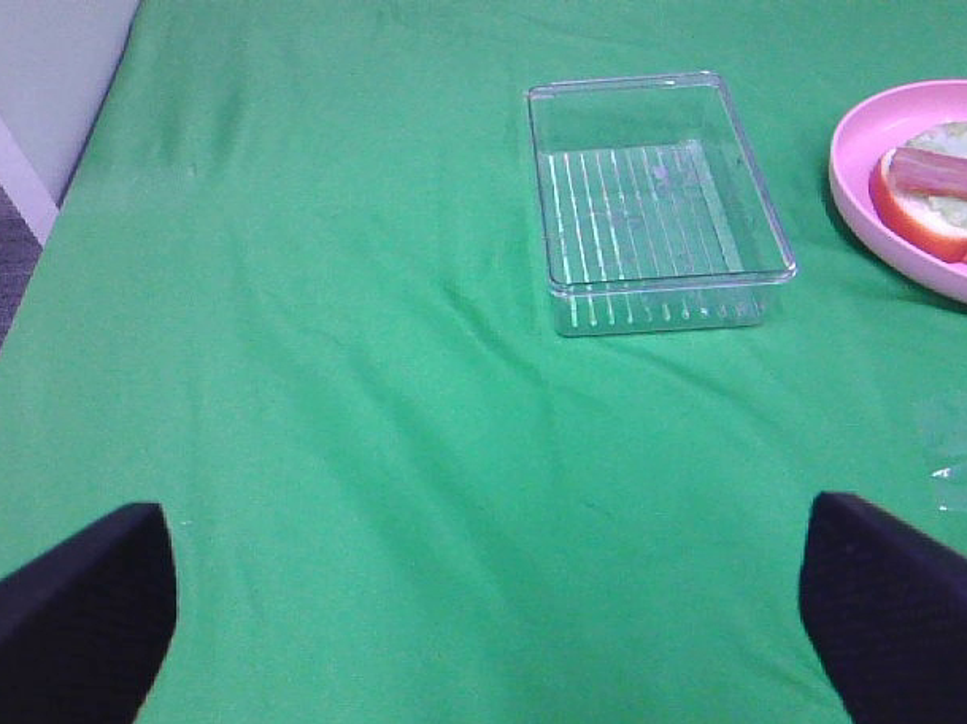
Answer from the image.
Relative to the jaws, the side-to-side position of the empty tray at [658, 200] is 0.121 m right.
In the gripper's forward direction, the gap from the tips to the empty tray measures 0.425 m.
